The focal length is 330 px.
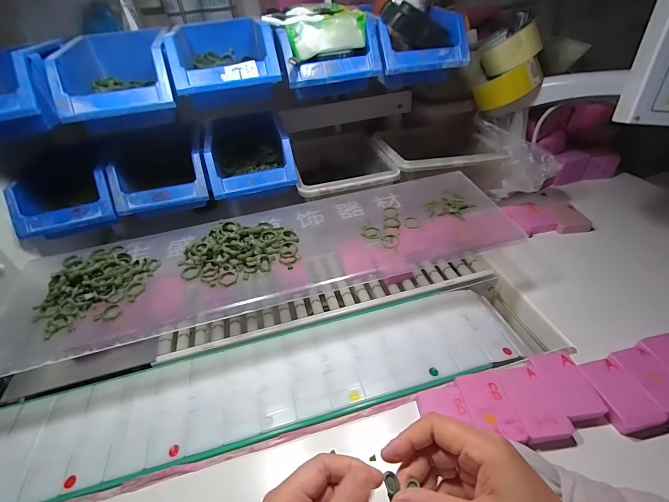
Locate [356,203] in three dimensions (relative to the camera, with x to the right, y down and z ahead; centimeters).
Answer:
(3.2, -6.9, 48.0)

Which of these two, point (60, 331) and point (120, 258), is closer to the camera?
point (60, 331)

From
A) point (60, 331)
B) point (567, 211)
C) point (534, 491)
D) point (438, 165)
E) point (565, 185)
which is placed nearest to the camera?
point (534, 491)

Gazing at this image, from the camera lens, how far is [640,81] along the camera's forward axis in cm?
38.1

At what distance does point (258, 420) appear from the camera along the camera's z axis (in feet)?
1.144

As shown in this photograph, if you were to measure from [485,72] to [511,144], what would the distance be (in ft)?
0.429

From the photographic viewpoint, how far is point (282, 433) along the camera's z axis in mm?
342

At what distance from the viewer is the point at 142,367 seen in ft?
1.358

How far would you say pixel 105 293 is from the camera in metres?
0.360

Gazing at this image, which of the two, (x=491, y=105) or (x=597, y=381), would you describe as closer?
(x=597, y=381)

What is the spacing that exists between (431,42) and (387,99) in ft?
0.623

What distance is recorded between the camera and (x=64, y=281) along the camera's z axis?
36.0cm

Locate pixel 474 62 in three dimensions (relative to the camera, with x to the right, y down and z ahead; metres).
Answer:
(0.242, -0.326, 0.569)

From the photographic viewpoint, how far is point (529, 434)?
310mm

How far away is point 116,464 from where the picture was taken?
0.325 meters

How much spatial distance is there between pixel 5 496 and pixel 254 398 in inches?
9.30

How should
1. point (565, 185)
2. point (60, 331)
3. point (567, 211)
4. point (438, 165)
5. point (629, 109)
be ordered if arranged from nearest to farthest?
point (60, 331)
point (629, 109)
point (438, 165)
point (567, 211)
point (565, 185)

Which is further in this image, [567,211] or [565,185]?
[565,185]

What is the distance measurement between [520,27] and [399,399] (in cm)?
56.1

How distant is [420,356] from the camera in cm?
39.2

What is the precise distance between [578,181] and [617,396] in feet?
1.589

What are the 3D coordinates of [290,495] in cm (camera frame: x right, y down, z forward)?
(-2.9, 16.4, 22.1)

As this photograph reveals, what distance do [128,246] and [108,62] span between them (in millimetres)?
277
